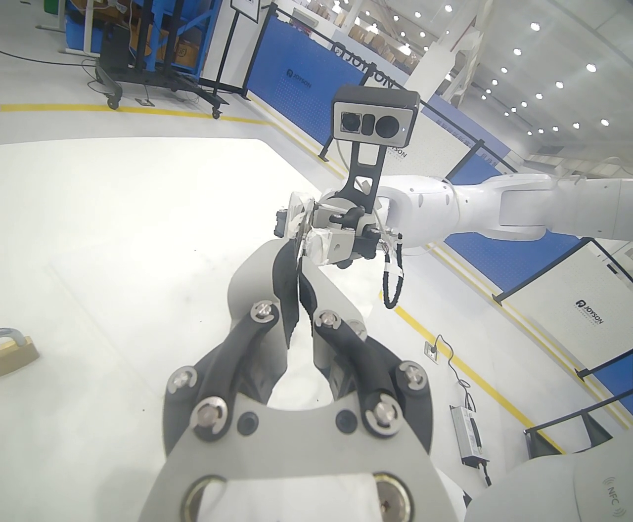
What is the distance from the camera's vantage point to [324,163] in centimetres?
325.9

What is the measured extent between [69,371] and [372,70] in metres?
3.44

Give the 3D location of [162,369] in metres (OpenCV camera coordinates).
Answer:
(-0.153, 0.115, 0.244)

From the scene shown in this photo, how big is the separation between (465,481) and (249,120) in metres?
3.70

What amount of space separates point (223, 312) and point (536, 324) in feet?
12.96

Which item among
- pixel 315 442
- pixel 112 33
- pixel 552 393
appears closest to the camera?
pixel 315 442

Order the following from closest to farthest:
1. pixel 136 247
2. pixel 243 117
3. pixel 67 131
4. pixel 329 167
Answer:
pixel 136 247
pixel 67 131
pixel 243 117
pixel 329 167

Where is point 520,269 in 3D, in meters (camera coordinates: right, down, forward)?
(2.527, 0.100, 2.678)

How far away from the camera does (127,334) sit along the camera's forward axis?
247mm

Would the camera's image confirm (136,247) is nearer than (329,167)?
Yes

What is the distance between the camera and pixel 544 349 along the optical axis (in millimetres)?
2681

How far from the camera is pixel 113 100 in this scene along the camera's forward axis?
5.263 ft

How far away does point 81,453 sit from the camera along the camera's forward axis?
0.17 m

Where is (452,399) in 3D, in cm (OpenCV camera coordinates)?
(88.4, 84.1, 139.2)

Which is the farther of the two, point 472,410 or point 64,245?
point 472,410

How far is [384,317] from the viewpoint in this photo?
5.522 feet

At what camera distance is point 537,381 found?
6.734ft

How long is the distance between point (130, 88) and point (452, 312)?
11.763 feet

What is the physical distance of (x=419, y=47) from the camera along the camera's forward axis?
15.163ft

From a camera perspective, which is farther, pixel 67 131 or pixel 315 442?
pixel 67 131

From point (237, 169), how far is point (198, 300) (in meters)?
0.40

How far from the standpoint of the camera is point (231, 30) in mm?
2353

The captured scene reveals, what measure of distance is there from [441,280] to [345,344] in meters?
2.90
